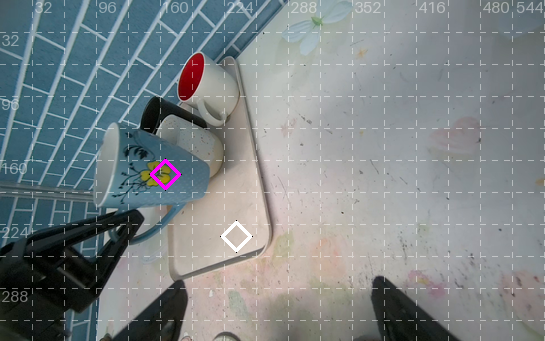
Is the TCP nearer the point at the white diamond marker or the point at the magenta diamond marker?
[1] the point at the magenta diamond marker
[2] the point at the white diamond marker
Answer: 1
